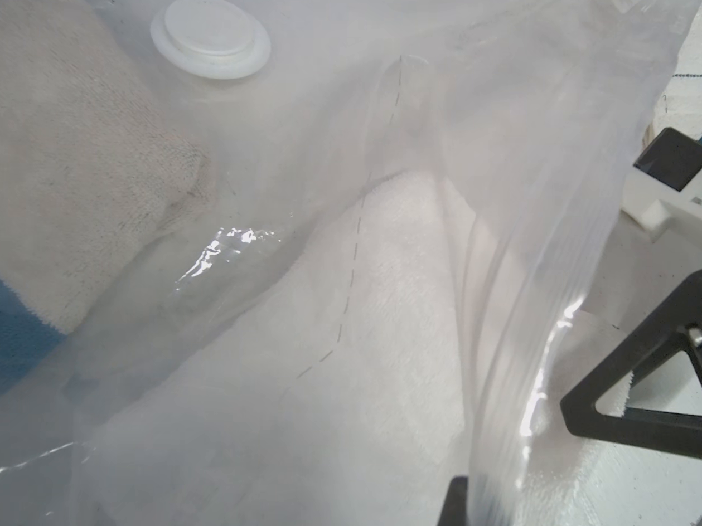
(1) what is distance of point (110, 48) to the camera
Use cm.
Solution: Approximately 19.1 centimeters
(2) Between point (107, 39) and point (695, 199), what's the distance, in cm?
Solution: Approximately 27.0 centimeters
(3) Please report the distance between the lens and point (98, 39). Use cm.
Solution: Approximately 19.0 centimeters
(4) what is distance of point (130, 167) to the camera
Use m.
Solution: Approximately 0.183 meters
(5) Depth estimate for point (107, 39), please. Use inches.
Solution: Approximately 7.6 inches
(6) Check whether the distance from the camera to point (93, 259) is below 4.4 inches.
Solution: No
